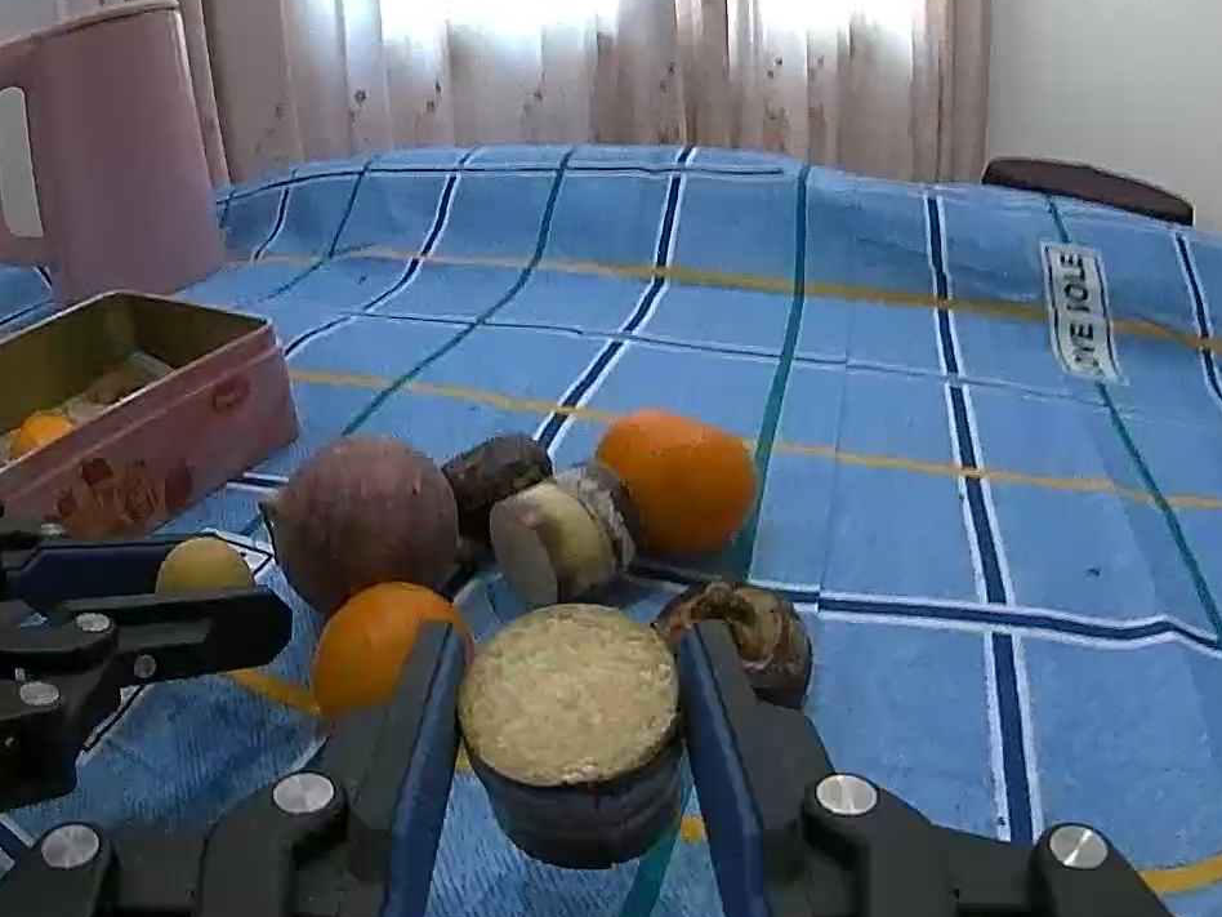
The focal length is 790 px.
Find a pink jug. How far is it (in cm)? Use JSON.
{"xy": [123, 187], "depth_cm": 46.6}
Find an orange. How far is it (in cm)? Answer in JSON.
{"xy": [688, 472], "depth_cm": 21.2}
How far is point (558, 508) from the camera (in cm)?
20.2
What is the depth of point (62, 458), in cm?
21.7
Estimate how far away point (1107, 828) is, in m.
0.12
